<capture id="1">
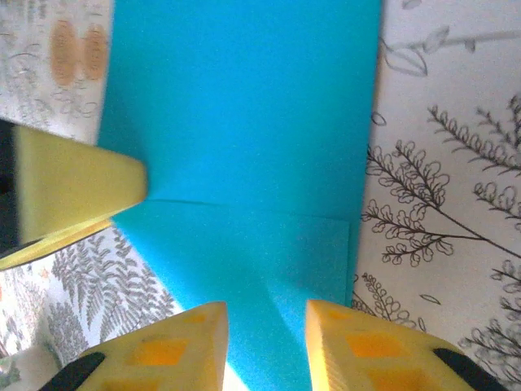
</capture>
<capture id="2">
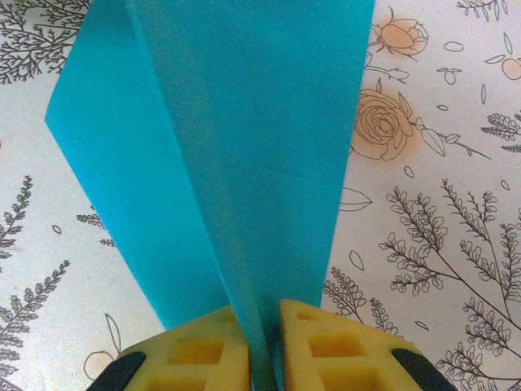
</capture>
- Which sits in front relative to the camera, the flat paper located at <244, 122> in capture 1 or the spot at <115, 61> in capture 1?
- the flat paper located at <244, 122> in capture 1
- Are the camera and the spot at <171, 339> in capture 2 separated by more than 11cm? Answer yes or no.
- no
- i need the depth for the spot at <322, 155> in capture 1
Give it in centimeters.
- approx. 9.8cm
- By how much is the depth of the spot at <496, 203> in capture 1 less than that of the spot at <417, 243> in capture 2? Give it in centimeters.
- 3.2cm
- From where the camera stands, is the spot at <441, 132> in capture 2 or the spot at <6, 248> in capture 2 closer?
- the spot at <6, 248> in capture 2
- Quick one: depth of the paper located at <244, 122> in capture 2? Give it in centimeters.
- approx. 10.2cm
